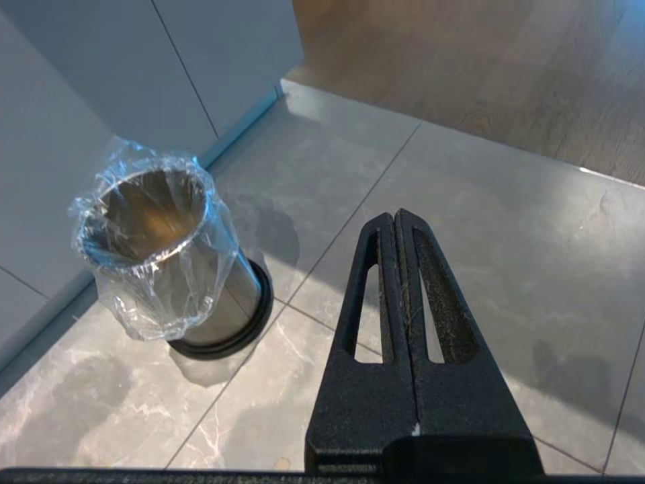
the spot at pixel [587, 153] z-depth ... 947 millimetres.
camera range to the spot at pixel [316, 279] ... 887 millimetres.
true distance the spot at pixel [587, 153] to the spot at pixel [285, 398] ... 851 millimetres.
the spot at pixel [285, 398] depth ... 761 millimetres.
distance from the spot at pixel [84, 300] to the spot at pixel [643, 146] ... 1292 millimetres.
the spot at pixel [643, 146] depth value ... 932 millimetres.
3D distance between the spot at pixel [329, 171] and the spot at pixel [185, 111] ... 343 millimetres.
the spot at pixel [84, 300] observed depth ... 953 millimetres.
